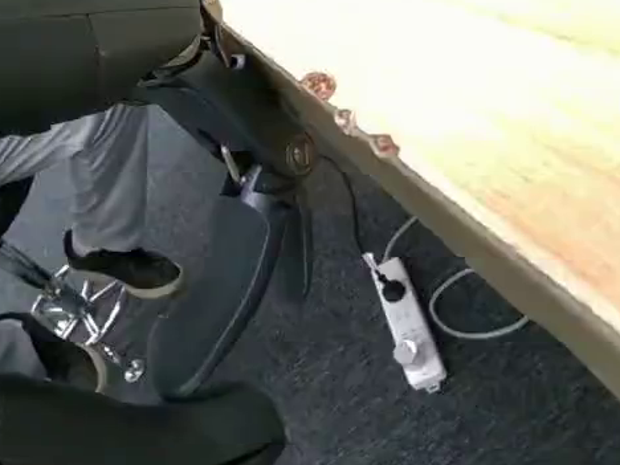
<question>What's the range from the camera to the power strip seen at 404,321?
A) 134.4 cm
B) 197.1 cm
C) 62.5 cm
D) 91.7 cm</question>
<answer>D</answer>
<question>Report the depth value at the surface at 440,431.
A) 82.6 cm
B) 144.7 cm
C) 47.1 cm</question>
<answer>A</answer>
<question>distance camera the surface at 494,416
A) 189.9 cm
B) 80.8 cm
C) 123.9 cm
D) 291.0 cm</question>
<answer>B</answer>
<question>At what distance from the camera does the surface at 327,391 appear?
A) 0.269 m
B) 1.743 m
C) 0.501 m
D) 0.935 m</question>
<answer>D</answer>
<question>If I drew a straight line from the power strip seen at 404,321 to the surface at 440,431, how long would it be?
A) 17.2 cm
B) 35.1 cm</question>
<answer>A</answer>
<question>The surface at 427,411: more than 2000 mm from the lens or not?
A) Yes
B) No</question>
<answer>B</answer>
